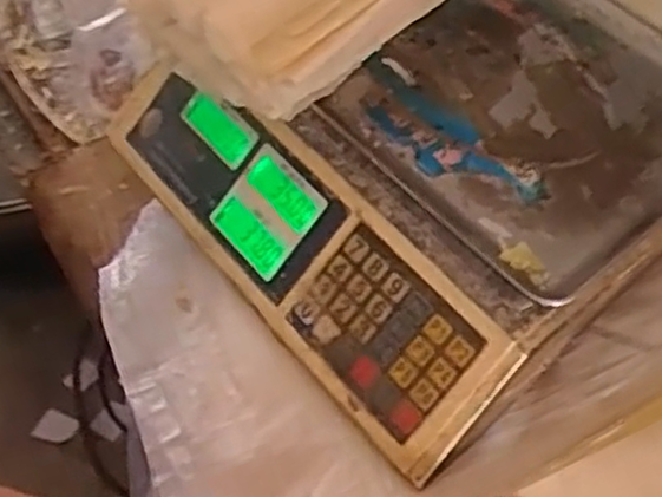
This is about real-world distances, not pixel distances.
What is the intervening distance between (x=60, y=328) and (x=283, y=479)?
75.1 centimetres

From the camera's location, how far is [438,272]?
47.2 centimetres

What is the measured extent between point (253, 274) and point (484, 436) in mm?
173

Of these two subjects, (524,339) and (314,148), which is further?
(314,148)

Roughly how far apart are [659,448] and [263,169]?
296 millimetres

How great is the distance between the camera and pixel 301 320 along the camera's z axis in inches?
20.11

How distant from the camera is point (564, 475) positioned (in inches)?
18.19

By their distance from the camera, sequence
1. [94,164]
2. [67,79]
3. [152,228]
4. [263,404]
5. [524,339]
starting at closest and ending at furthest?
[524,339] < [263,404] < [152,228] < [94,164] < [67,79]

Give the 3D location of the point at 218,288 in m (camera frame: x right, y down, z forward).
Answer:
(-0.071, 0.025, 0.562)

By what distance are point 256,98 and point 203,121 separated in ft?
0.38

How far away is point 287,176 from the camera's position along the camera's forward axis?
0.53m

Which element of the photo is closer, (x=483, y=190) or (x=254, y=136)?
(x=483, y=190)

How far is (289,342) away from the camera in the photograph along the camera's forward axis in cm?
51.5

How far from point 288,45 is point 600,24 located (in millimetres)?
250

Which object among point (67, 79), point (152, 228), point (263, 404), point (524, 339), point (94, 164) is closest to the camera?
point (524, 339)

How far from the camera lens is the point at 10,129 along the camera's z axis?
32.49 inches

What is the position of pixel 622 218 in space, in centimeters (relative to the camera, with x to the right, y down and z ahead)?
(16.7, -1.7, 45.9)

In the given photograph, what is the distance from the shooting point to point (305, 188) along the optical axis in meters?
0.52

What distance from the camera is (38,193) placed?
73.6cm

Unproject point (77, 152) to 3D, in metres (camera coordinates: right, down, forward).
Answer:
(-0.212, -0.083, 0.737)

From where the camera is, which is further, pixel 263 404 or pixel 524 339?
pixel 263 404

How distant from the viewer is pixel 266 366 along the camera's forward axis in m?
0.52

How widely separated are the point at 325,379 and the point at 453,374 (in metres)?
0.08
